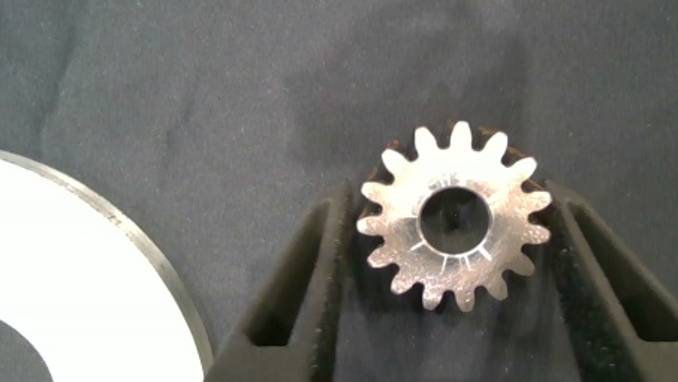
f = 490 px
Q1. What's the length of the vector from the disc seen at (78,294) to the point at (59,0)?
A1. Around 0.076 m, point to point.

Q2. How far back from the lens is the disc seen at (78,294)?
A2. Roughly 0.140 m from the viewpoint.

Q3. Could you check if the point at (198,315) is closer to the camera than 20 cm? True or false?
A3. True.

